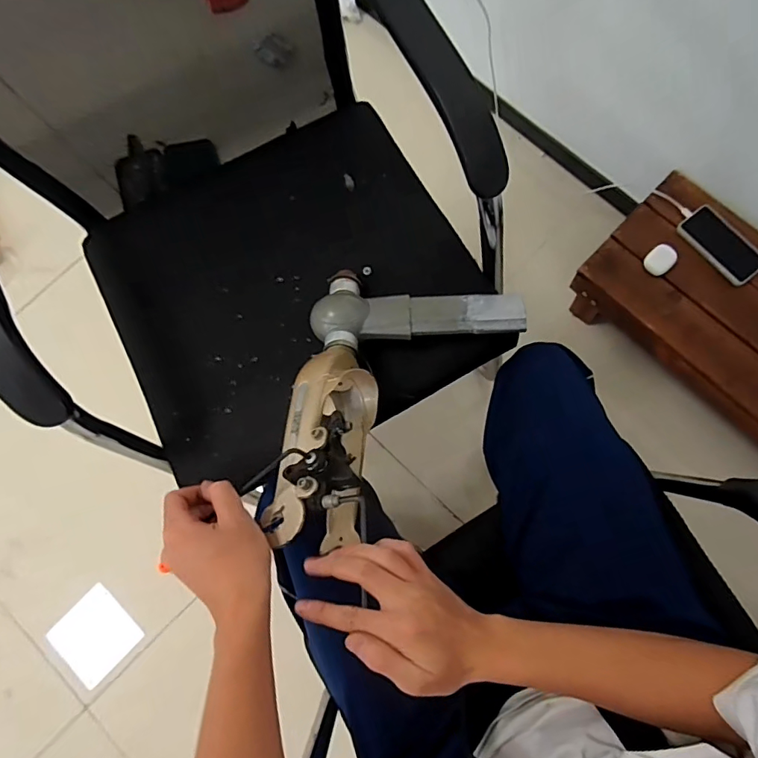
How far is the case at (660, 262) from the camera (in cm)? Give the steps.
Endpoints: (648, 272), (673, 247)
Physical size ≈ 6.9 cm
Apparent size = √((673 − 648)² + (272 − 247)²) = 35 px
Focal length ≈ 480 px
Depth = focal length × physical size ÷ apparent size = 480 × 6.9 ÷ 35 = 94.6 cm
